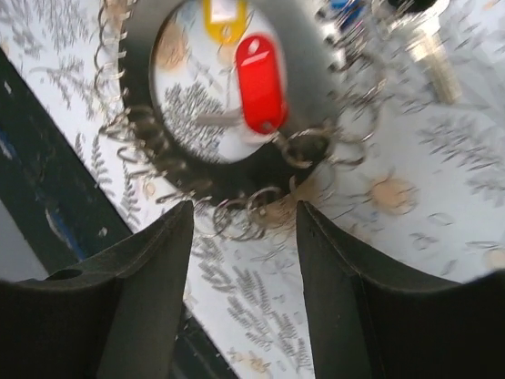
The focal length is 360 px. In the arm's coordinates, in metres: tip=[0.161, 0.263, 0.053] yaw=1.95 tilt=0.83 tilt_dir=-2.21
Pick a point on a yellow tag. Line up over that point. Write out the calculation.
Yellow tag: at (225, 12)
Spot straight below the gripper: (281, 189)
Error right in the image ≈ -0.032 m
Error up in the image ≈ 0.088 m
Image right, in the arm's axes = (cos(yaw), sin(yaw)) = (cos(1.95), sin(1.95)) = (-0.370, 0.929)
Image up, in the arm's axes = (-sin(yaw), cos(yaw)) = (-0.929, -0.370)
Move = error right * image right + error up * image up = -0.032 * (-0.370, 0.929) + 0.088 * (-0.929, -0.370) = (-0.070, -0.062) m
Target = tip + move = (0.161, 0.263) + (-0.070, -0.062) = (0.091, 0.201) m
Distance to move = sqrt((-0.070)^2 + (-0.062)^2) = 0.094 m
Lined up already (within 0.02 m)? 0.094 >= 0.02, so no
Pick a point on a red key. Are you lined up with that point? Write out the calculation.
Red key: at (257, 68)
Spot straight below the gripper: (281, 189)
Error right in the image ≈ -0.011 m
Error up in the image ≈ 0.059 m
Image right, in the arm's axes = (cos(yaw), sin(yaw)) = (cos(1.95), sin(1.95)) = (-0.370, 0.929)
Image up, in the arm's axes = (-sin(yaw), cos(yaw)) = (-0.929, -0.370)
Move = error right * image right + error up * image up = -0.011 * (-0.370, 0.929) + 0.059 * (-0.929, -0.370) = (-0.051, -0.032) m
Target = tip + move = (0.161, 0.263) + (-0.051, -0.032) = (0.110, 0.231) m
Distance to move = sqrt((-0.051)^2 + (-0.032)^2) = 0.060 m
Lined up (within 0.02 m)? 0.060 >= 0.02, so no
